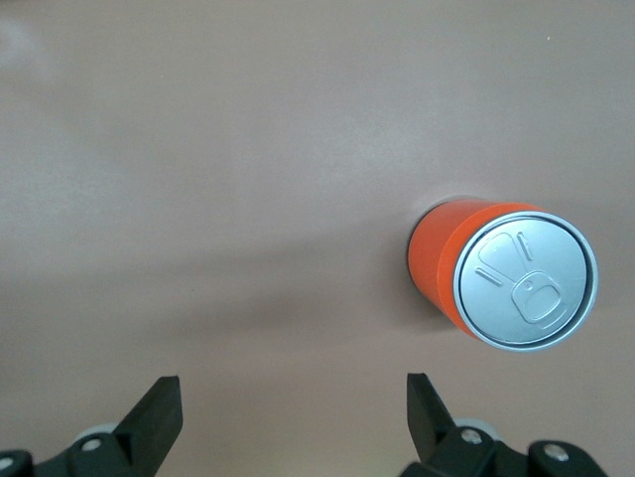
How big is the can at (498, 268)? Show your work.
Physical size ≈ 25.3 cm
Endpoints: (415, 228), (589, 311)
Size in the image = √((589 − 415)² + (311 − 228)²) = 193 px
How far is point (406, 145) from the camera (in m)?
0.615
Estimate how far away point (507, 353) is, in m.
0.662
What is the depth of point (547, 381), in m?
0.667
